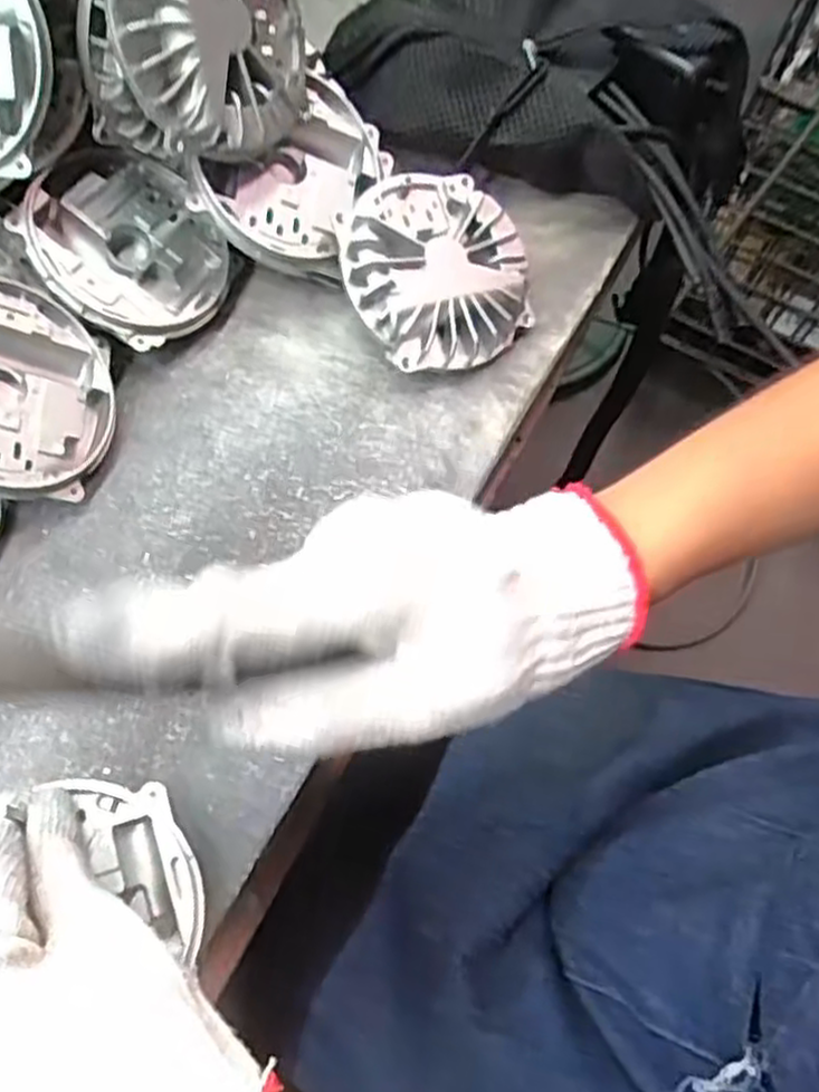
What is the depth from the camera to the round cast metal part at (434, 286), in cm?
45.6
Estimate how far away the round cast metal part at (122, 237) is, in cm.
45.2
